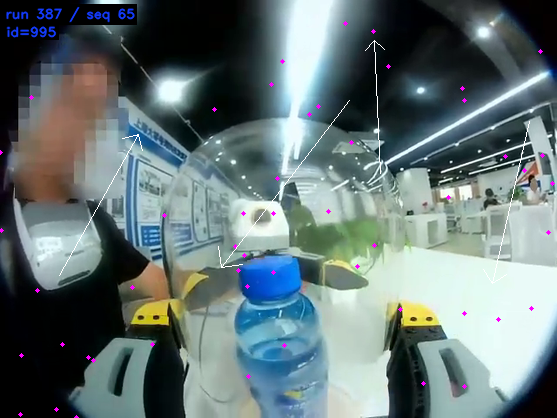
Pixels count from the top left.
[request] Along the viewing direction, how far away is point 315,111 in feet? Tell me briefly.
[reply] It's 8.9ft away.
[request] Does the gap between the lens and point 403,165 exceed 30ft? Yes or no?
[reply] No.
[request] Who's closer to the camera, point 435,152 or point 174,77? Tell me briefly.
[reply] Point 174,77.
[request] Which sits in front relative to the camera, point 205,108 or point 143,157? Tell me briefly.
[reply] Looks like point 143,157.
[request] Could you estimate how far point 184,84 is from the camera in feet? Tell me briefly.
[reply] Somewhere near 5.7ft.
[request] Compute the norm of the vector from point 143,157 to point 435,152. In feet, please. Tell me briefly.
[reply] approx 20.1ft
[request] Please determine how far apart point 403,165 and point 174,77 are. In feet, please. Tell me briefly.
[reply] It comes to 19.5ft.
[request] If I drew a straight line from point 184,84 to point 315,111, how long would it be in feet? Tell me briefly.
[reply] Estimated: 6.9ft.
